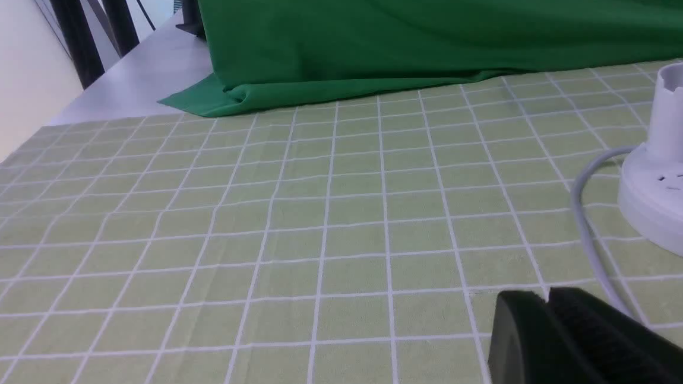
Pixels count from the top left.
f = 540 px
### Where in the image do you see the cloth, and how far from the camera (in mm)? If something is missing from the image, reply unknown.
(253, 241), 419 millimetres

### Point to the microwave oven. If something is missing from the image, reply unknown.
unknown

